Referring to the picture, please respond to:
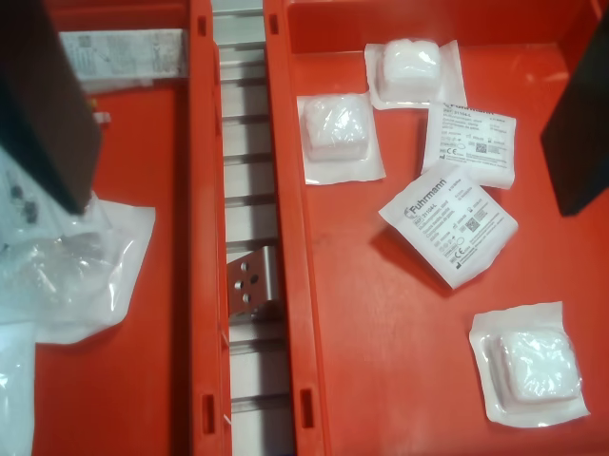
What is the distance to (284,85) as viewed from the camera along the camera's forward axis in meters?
0.431

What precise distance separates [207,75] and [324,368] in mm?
231

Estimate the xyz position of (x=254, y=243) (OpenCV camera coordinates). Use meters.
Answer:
(-0.040, 0.017, 0.459)

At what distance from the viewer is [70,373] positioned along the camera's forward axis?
0.408 m

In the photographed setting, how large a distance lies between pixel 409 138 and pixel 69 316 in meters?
0.305

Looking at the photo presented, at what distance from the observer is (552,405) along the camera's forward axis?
0.399 meters

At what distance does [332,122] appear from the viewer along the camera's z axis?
0.472 metres

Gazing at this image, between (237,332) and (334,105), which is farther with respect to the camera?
(334,105)

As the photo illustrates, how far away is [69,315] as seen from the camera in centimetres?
41.5

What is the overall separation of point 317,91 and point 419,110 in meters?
0.092

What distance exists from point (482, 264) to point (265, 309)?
0.165 metres

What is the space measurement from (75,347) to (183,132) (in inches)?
7.61

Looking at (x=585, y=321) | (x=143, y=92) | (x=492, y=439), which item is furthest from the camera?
(x=143, y=92)

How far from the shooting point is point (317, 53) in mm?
534

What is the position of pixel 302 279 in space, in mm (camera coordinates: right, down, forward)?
(-2, 37, 366)

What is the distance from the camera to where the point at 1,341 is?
407 millimetres

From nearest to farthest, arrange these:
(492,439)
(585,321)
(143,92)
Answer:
1. (492,439)
2. (585,321)
3. (143,92)

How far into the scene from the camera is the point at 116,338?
1.378 ft

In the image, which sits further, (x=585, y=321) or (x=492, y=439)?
(x=585, y=321)

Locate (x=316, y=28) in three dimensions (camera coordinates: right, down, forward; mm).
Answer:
(10, -169, 508)

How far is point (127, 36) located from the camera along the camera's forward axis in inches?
19.35

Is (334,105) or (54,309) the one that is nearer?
(54,309)

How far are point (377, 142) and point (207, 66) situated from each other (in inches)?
6.04
